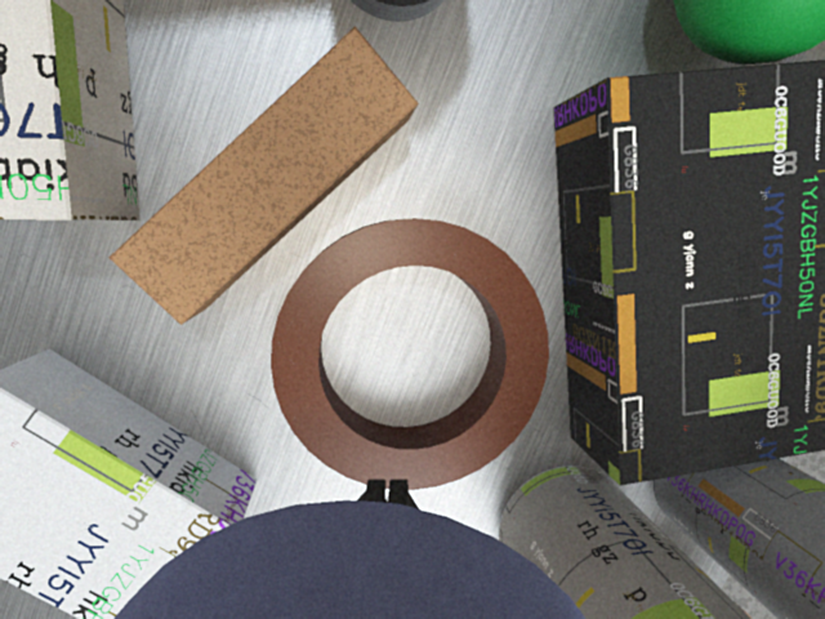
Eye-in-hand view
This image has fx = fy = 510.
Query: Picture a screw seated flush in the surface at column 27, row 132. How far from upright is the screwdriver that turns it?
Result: 0 degrees
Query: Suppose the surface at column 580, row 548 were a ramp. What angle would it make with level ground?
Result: 90 degrees
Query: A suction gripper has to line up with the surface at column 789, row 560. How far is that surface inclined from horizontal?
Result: 90 degrees
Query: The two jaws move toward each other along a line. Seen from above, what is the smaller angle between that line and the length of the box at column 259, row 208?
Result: 41 degrees
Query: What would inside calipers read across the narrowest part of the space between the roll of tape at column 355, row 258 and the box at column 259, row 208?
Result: 0.6 inches
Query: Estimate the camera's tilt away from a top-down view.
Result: 12 degrees
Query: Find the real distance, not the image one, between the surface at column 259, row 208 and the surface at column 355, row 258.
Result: 1.5 inches
